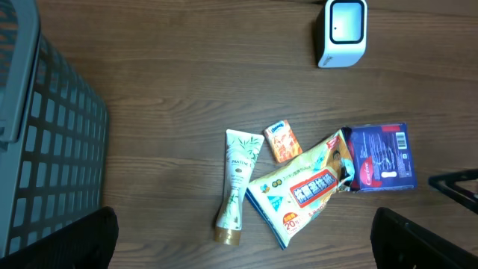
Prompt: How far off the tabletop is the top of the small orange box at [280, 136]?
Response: 27mm

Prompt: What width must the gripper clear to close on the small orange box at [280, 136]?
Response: 52mm

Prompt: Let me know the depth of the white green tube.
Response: 473mm

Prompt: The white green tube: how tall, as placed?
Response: 52mm

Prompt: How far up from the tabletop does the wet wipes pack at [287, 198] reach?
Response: 78mm

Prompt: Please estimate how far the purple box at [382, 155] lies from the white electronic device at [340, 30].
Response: 259mm

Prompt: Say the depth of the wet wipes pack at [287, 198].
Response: 451mm

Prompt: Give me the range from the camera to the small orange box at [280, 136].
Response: 483mm

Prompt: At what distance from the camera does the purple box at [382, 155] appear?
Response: 462mm

